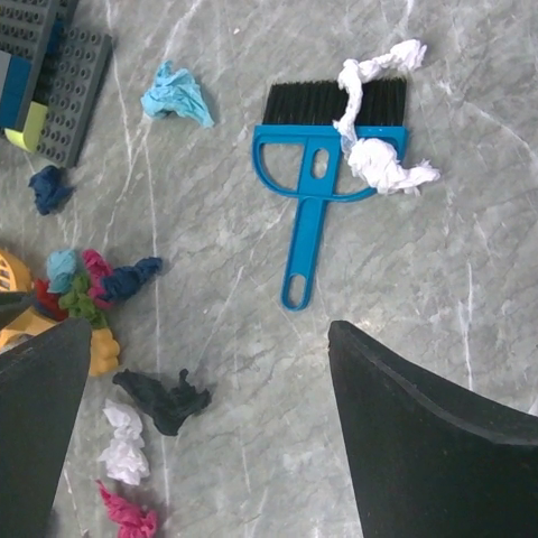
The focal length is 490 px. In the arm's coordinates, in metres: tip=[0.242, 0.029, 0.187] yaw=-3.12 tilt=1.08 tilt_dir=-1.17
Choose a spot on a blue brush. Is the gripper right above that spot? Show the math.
Blue brush: pixel (304, 103)
Spot straight below the gripper: (387, 319)
Offset right in the image ~ -0.049 m
Offset up in the image ~ 0.147 m
Image right, in the arm's axes = (cos(yaw), sin(yaw)) = (cos(-3.12), sin(-3.12)) = (-1.000, -0.022)
Image up, in the arm's axes = (-sin(yaw), cos(yaw)) = (0.022, -1.000)
Move = offset right * image right + offset up * image up = -0.049 * (-1.000, -0.022) + 0.147 * (0.022, -1.000) = (0.052, -0.146) m
Goal = tip + move = (0.242, 0.029) + (0.052, -0.146) = (0.294, -0.117) m
Distance to move = sqrt(0.052**2 + (-0.146)**2) = 0.155 m
Lined up (within 0.02 m)? 0.155 >= 0.02, so no
